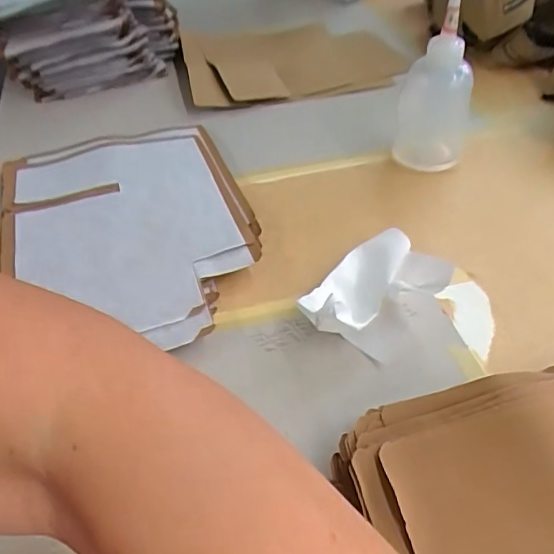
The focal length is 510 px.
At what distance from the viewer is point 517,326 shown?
0.369 metres

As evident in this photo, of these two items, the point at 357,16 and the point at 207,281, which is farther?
the point at 357,16

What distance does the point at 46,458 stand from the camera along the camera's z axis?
137 millimetres

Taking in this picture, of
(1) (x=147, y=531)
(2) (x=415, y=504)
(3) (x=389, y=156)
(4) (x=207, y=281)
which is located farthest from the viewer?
(3) (x=389, y=156)

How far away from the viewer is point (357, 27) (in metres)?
0.727

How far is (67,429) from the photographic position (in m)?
0.137

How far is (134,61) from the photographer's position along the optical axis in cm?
58.9

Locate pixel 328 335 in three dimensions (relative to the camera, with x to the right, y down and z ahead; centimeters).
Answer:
(3.7, 4.1, 36.3)

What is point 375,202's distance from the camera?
1.525 ft

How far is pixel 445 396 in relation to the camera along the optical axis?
28.8 centimetres

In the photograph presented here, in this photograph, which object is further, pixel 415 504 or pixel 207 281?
pixel 207 281

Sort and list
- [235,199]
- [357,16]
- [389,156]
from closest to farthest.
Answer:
1. [235,199]
2. [389,156]
3. [357,16]

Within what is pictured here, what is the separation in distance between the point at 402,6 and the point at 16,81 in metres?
0.546

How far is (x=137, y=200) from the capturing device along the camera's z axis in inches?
17.54

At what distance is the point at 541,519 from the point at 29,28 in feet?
2.056

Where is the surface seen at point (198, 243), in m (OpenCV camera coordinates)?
(-0.060, -0.026, 0.397)

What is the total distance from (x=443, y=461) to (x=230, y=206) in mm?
281

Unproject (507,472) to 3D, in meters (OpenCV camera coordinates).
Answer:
(0.115, 0.097, 0.254)

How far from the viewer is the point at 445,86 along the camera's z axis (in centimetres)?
45.6

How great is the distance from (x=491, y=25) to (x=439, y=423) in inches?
20.26

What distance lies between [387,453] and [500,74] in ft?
1.726

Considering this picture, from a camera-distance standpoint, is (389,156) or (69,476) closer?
(69,476)

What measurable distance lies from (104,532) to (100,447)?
22mm
